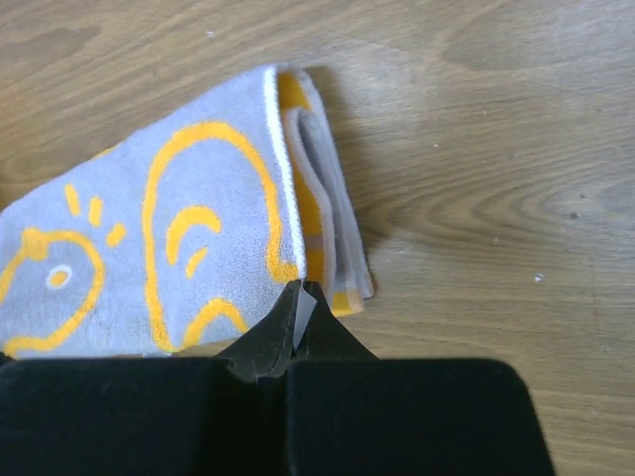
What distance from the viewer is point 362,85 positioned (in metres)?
0.179

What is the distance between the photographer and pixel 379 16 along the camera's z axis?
16.7 centimetres

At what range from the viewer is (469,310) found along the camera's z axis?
0.627 feet

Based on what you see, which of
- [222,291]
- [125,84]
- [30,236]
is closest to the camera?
[222,291]

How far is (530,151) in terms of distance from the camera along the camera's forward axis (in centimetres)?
15.9

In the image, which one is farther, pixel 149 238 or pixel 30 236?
pixel 30 236

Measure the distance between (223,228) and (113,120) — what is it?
0.128 meters

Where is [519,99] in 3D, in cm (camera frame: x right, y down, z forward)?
(8.0, -5.7, 15.5)

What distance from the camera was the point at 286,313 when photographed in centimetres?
11.0

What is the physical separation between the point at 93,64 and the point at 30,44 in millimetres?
59

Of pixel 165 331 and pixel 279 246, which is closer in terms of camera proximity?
pixel 279 246

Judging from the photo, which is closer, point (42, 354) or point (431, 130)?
point (431, 130)

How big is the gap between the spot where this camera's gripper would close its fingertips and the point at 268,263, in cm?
2.7

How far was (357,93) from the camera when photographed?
181 millimetres

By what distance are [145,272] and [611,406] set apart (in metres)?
0.247

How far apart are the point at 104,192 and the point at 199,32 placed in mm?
112

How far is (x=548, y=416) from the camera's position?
0.191 meters

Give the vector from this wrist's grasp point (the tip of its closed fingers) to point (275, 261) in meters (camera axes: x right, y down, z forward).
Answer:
(-0.013, -0.011, 0.016)

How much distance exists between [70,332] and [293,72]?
0.664 ft

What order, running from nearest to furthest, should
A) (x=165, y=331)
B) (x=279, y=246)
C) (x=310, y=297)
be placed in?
(x=310, y=297) → (x=279, y=246) → (x=165, y=331)

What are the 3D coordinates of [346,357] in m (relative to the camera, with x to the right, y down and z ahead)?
(0.005, 0.024, 0.080)

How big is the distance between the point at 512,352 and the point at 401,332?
5.5 centimetres

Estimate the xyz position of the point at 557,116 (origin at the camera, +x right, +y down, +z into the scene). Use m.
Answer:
(0.093, -0.049, 0.152)

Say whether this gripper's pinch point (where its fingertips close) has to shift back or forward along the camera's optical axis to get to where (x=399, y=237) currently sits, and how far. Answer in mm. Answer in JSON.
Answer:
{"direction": "forward", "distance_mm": 45}

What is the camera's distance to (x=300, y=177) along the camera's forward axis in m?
0.164

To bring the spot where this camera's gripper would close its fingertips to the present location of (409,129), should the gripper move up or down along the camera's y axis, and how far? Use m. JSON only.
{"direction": "up", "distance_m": 0.070}

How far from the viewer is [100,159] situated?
0.239 metres
